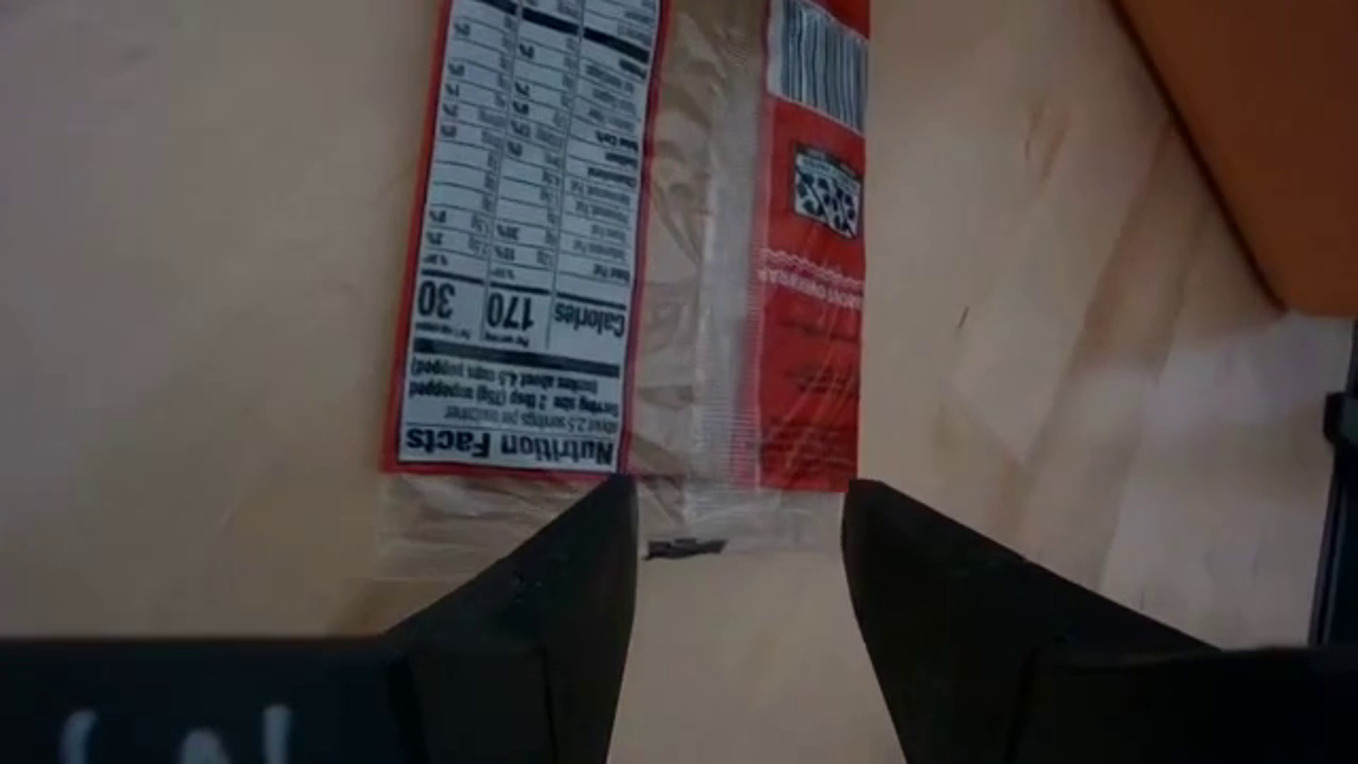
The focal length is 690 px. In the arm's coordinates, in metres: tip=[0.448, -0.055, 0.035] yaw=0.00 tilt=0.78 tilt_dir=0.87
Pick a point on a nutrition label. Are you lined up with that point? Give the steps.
Nutrition label: at (525, 262)
Spot straight below the gripper: (670, 513)
Offset right in the picture ≈ -0.030 m
Offset up in the picture ≈ 0.044 m
Picture right, in the arm's axes = (cos(yaw), sin(yaw)) = (cos(0.00), sin(0.00)) = (1.000, 0.000)
Picture up, in the arm's axes = (-sin(yaw), cos(yaw)) = (0.000, 1.000)
Move = offset right * picture right + offset up * picture up = -0.030 * (1.000, 0.000) + 0.044 * (0.000, 1.000) = (-0.030, 0.044) m
Target = tip + move = (0.448, -0.055) + (-0.030, 0.044) = (0.418, -0.011) m
Distance to move = sqrt((-0.030)^2 + 0.044^2) = 0.053 m
Lined up (within 0.02 m)? 0.053 >= 0.02, so no
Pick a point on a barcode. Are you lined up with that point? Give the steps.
Barcode: at (817, 49)
Spot straight below the gripper: (670, 513)
Offset right in the picture ≈ 0.030 m
Offset up in the picture ≈ 0.104 m
Picture right, in the arm's axes = (cos(yaw), sin(yaw)) = (cos(0.00), sin(0.00)) = (1.000, 0.000)
Picture up, in the arm's axes = (-sin(yaw), cos(yaw)) = (0.000, 1.000)
Move = offset right * picture right + offset up * picture up = 0.030 * (1.000, 0.000) + 0.104 * (0.000, 1.000) = (0.030, 0.104) m
Target = tip + move = (0.448, -0.055) + (0.030, 0.104) = (0.478, 0.049) m
Distance to move = sqrt(0.030^2 + 0.104^2) = 0.108 m
Lined up (within 0.02 m)? 0.108 >= 0.02, so no
